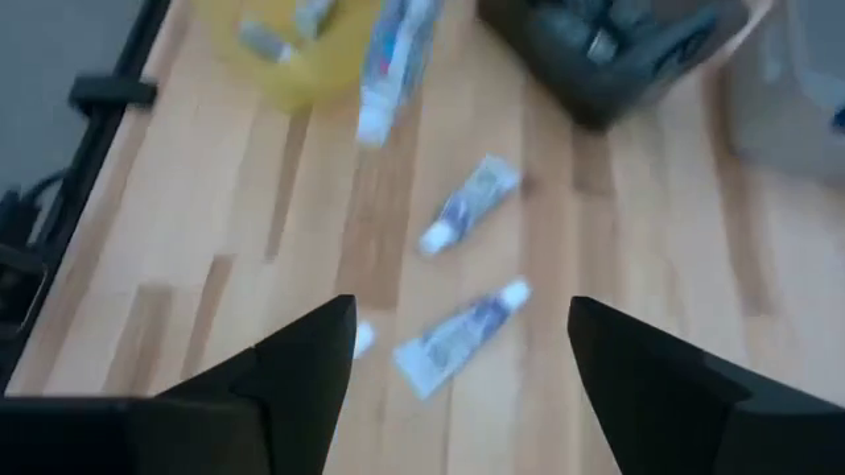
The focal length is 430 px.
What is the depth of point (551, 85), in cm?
36.7
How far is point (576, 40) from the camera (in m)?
0.344
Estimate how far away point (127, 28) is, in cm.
39.3
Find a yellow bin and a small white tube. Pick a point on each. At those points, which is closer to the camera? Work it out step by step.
Yellow bin: pixel (300, 79), depth: about 32.3 cm
Small white tube: pixel (429, 358), depth: about 28.9 cm
Compare the depths: 28.9 < 32.3
Closer: small white tube
